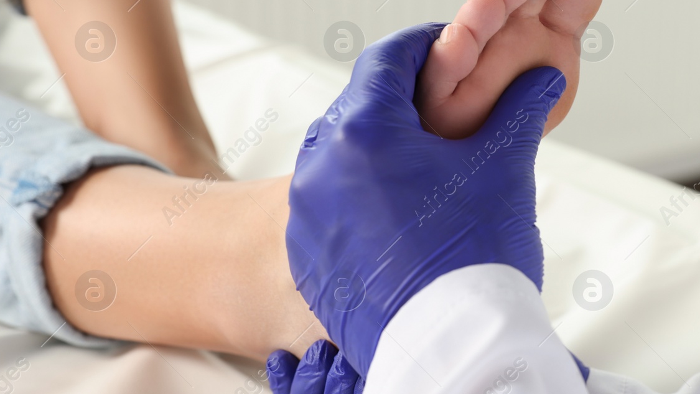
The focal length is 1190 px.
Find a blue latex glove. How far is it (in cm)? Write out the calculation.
Position in the image: (409, 194)
Edges: (313, 307), (537, 68)
Size in the image = √((537 − 313)² + (307 − 68)²) = 328 px
Real size ≈ 14.6 cm
Distance = focal length × real size ÷ size in the image = 1190 × 14.6 ÷ 328 = 53.0 cm
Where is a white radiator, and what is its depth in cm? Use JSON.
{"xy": [638, 9], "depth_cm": 156.6}
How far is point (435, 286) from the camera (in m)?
0.496
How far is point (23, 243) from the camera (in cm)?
63.9
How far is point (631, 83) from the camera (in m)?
1.597
